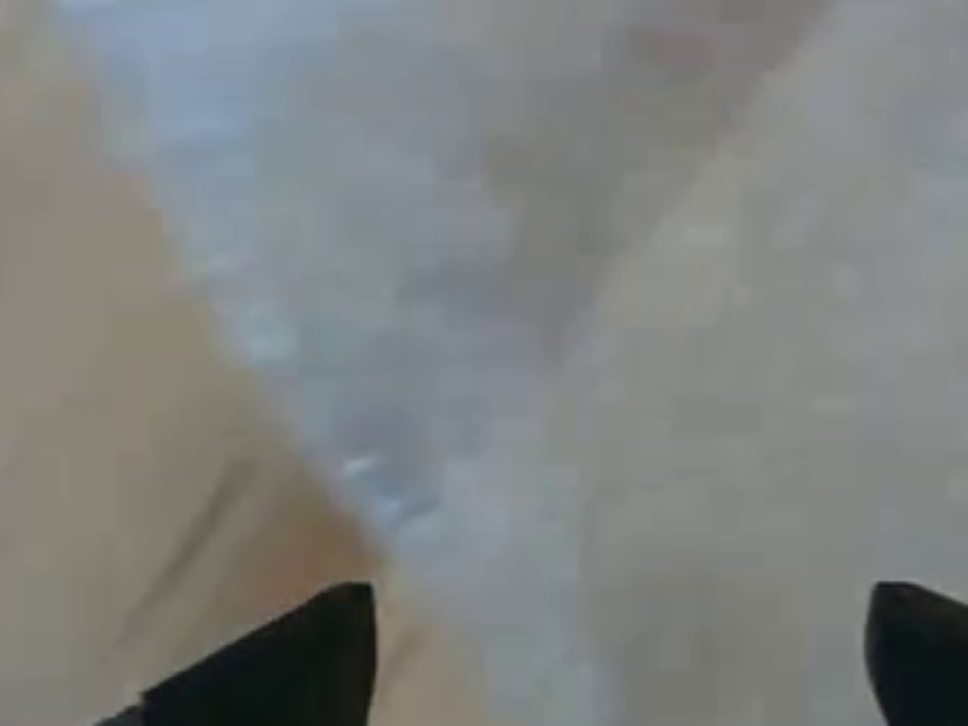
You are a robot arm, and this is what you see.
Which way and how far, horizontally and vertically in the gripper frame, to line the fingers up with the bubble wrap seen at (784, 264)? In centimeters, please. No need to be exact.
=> 3 to the right, 4 up
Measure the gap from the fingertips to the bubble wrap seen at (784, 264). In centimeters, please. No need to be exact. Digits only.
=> 6
